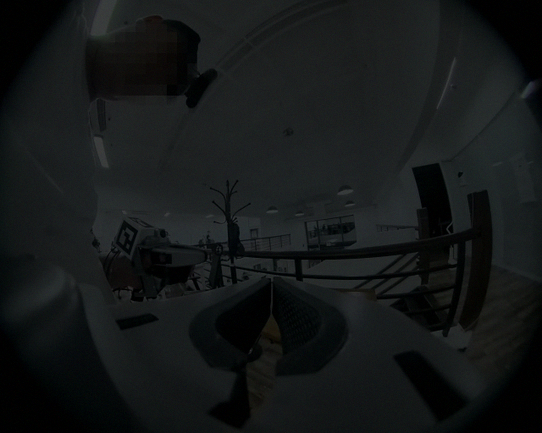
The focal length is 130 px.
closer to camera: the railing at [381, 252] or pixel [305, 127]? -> the railing at [381, 252]
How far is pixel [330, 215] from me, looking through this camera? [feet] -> 21.2ft
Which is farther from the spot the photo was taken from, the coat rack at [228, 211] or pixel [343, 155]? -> pixel [343, 155]
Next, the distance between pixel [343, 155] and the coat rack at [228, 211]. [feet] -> 14.4ft
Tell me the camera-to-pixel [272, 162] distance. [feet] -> 13.5ft
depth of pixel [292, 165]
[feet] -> 14.1ft
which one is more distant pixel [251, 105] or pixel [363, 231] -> pixel [363, 231]
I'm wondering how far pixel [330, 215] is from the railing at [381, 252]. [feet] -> 20.4ft
